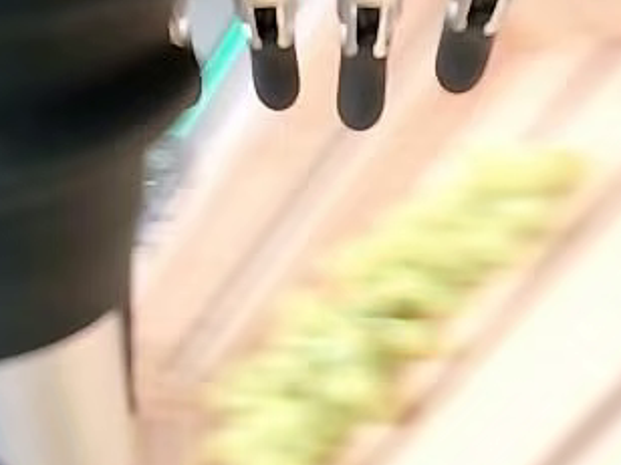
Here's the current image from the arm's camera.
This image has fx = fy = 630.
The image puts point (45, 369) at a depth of 3.2 in.
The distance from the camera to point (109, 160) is 2.6 in.
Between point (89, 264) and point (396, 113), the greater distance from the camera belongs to point (396, 113).
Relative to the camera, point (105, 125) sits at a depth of 2.5 in.
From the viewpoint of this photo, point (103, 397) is 3.6 in away.
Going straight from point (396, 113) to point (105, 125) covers 17.5 in.
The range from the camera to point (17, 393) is 3.2 in.
